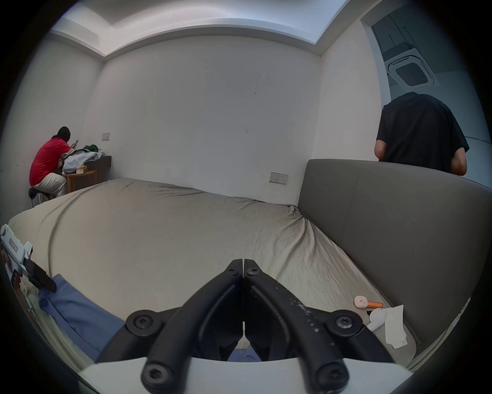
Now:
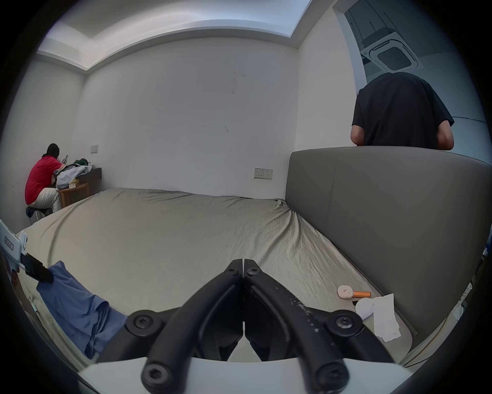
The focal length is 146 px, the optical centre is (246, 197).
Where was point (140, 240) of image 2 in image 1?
[151, 237]
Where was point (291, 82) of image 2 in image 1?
[313, 89]
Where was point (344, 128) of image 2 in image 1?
[366, 141]
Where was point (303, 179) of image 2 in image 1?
[320, 188]
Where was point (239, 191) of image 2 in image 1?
[253, 194]
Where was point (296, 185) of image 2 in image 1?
[312, 193]
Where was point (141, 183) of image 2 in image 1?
[151, 175]
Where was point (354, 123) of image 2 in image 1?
[379, 138]
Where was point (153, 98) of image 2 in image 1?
[171, 91]
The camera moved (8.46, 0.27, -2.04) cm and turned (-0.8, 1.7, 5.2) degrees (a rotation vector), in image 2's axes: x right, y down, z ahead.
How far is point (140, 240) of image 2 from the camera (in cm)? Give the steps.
In image 1: (151, 237)
Lens distortion: too large to triangulate
Estimated depth ≈ 52.3 cm
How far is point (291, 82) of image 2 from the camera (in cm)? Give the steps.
In image 1: (313, 89)
Lens distortion: too large to triangulate
Estimated depth ≈ 117.3 cm
